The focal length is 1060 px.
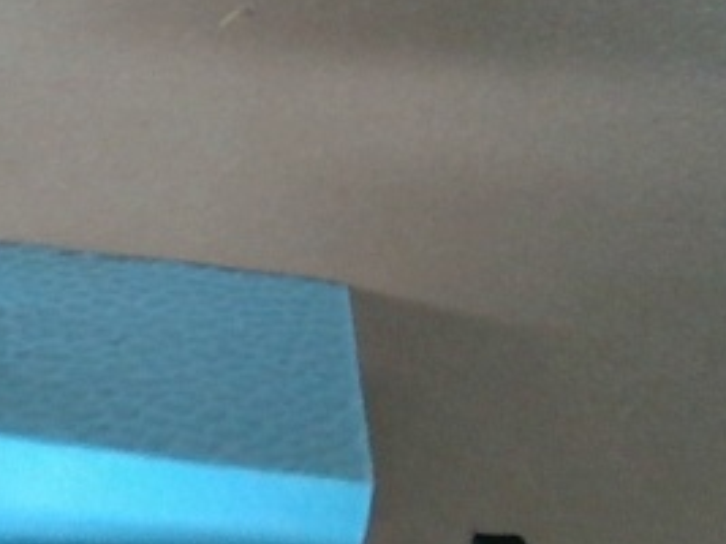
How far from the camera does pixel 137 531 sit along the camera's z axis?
0.377 ft

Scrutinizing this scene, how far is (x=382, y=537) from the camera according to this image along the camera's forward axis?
184 millimetres

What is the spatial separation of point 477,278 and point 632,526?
0.052 m

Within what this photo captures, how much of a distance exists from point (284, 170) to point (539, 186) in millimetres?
39

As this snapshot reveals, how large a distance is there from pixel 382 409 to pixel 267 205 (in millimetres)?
39

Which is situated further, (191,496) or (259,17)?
(259,17)

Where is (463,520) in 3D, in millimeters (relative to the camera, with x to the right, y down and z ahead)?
(16, 42, 184)

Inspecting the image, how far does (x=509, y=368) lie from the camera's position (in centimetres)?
17.5

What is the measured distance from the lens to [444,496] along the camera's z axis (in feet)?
0.598

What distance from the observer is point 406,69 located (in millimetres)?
157

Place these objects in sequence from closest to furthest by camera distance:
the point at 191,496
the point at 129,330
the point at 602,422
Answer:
the point at 191,496 → the point at 129,330 → the point at 602,422

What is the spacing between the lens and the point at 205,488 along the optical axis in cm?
11.4

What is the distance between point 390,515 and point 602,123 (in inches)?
2.89

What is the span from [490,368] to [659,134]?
45mm

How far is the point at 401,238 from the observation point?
166mm

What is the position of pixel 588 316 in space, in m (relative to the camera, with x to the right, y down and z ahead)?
(0.035, 0.007, 0.173)

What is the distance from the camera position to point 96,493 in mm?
113

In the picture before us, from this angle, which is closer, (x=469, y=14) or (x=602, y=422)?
(x=469, y=14)

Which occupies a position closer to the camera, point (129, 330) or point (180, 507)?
point (180, 507)

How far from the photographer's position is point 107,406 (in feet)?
0.394

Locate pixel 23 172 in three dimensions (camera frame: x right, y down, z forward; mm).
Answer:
(-53, -15, 158)

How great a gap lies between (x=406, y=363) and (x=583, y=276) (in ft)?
0.101

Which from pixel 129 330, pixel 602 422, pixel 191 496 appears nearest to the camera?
pixel 191 496
